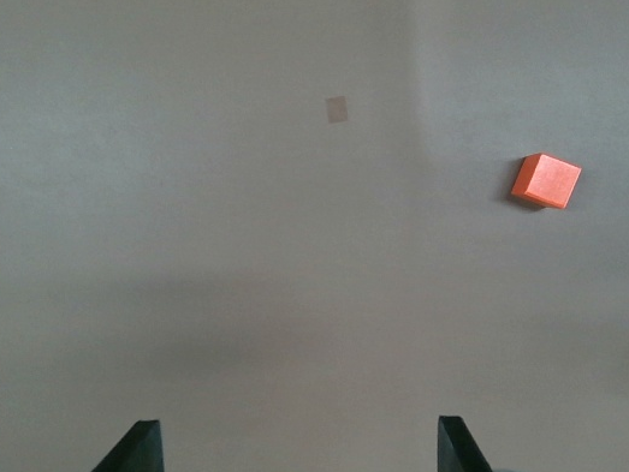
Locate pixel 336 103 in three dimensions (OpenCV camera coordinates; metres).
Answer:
(0.026, -0.159, 0.564)

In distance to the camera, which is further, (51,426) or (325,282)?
(51,426)

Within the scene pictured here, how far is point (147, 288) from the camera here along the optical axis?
60.4 centimetres

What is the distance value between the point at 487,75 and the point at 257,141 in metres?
0.28

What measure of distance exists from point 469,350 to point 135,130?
1.644 feet

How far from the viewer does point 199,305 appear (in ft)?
1.97

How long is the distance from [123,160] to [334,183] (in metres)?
0.27

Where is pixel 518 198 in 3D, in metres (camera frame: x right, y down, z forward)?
(0.249, -0.045, 0.558)

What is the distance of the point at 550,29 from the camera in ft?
1.76

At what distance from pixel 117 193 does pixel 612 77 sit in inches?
24.27

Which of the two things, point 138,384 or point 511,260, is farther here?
point 138,384

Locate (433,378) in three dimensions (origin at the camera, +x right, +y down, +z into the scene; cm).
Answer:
(15.3, 18.4, 58.8)

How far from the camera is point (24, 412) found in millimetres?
634

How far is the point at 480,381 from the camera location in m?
0.58

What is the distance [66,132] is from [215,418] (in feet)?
1.35

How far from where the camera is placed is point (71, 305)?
614 millimetres

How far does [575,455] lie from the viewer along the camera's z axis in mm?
583

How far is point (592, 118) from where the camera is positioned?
0.54m

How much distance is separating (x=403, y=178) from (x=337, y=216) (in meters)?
0.09

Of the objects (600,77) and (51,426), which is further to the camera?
(51,426)

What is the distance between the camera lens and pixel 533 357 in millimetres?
576
